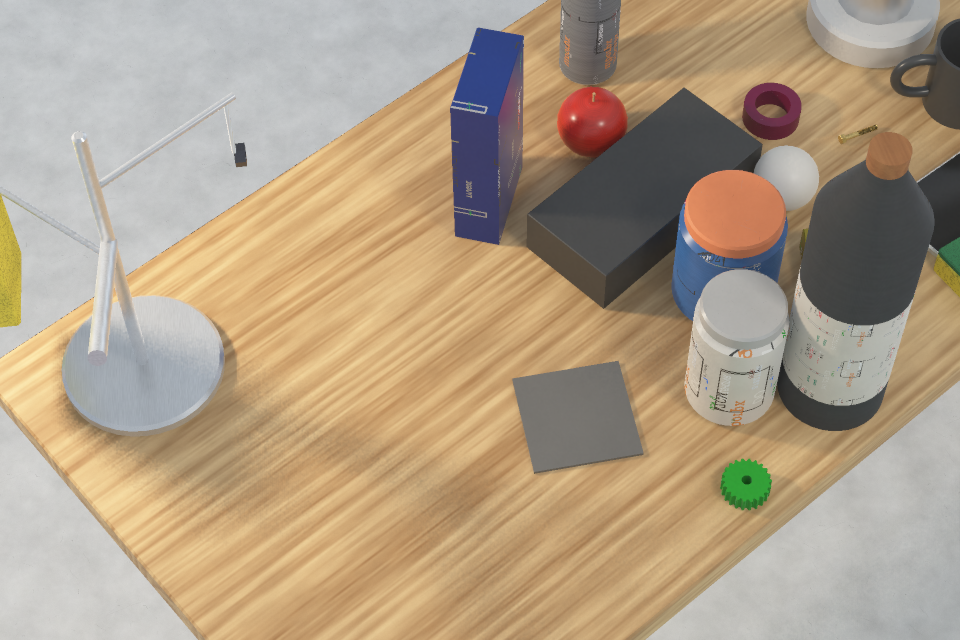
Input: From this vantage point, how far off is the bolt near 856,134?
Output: 178 cm
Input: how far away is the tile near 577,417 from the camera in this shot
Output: 162 cm
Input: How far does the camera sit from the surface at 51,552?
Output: 240 cm
